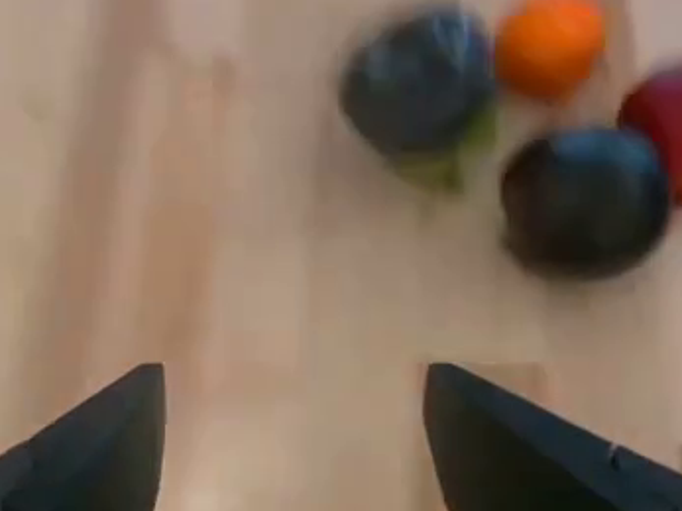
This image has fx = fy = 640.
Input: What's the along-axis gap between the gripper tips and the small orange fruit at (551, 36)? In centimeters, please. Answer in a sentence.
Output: The forward offset of the small orange fruit at (551, 36) from the gripper's fingertips along the approach axis is 17.3 cm.
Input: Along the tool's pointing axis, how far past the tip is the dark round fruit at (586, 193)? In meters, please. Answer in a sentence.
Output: In the pointing direction, the distance still to close between the jaws and the dark round fruit at (586, 193) is 0.118 m.
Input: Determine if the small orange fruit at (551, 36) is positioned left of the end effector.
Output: No.
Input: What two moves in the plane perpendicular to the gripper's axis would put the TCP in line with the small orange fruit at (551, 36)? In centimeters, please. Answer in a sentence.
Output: The sideways and vertical offset from the gripper's axis to the small orange fruit at (551, 36) is 10.9 cm right and 6.1 cm up.
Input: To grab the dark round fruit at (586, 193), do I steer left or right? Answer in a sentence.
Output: For alignment with the dark round fruit at (586, 193), the direction of travel is right.
